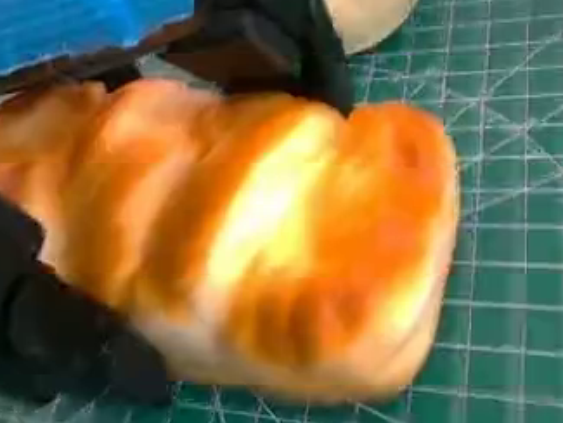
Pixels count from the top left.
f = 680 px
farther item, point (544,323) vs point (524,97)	Point (524,97)
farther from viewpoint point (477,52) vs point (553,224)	Point (477,52)
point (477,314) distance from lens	6 inches
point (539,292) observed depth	6 inches
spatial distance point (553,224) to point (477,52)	2 inches
